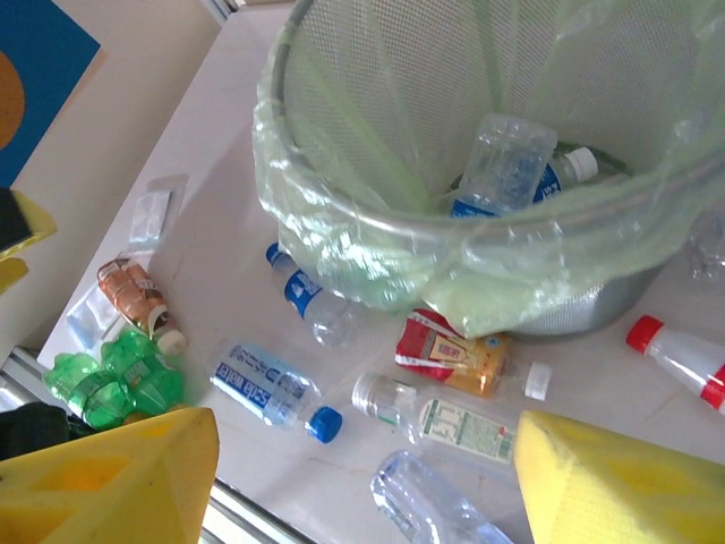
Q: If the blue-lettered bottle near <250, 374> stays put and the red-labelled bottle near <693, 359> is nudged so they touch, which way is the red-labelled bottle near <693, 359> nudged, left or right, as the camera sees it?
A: left
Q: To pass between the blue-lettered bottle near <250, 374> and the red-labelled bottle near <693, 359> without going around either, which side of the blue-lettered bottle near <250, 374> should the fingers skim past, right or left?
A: right
